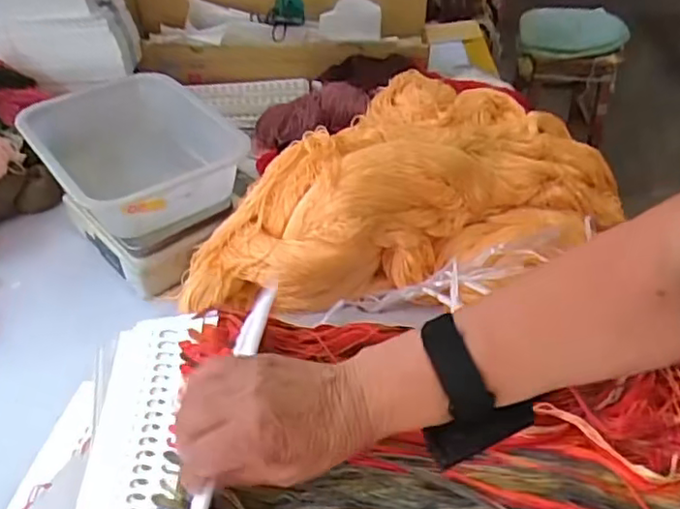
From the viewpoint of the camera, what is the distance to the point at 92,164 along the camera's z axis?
0.815m

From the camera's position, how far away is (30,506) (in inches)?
18.34

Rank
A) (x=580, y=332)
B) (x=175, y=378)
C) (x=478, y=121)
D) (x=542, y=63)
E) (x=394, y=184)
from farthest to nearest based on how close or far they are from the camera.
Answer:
(x=542, y=63), (x=478, y=121), (x=394, y=184), (x=175, y=378), (x=580, y=332)

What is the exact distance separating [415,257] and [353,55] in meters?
0.552

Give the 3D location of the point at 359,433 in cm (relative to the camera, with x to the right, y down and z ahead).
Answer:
(1.2, 10.6, 37.1)

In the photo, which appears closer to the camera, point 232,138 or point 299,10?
point 232,138

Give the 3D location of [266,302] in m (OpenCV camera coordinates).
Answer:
(-0.061, 0.040, 0.522)

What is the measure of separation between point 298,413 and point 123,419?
0.662ft

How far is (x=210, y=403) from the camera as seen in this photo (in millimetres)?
377

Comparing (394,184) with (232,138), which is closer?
(394,184)

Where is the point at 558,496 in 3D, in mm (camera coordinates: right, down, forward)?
(146, 162, 418)

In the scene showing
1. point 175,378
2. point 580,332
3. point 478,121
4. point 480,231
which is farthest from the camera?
point 478,121

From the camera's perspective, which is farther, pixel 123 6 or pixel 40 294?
pixel 123 6

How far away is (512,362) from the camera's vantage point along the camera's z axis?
1.179ft

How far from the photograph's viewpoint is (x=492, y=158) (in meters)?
0.717

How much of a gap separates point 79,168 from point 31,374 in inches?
10.79

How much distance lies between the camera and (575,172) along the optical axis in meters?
0.763

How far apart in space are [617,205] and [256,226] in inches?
18.83

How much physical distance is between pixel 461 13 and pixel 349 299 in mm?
1071

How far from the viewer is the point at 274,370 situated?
0.384 meters

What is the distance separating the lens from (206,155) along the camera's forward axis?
81.7 centimetres

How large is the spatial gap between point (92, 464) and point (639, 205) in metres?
2.557

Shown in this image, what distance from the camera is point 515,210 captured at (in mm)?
727
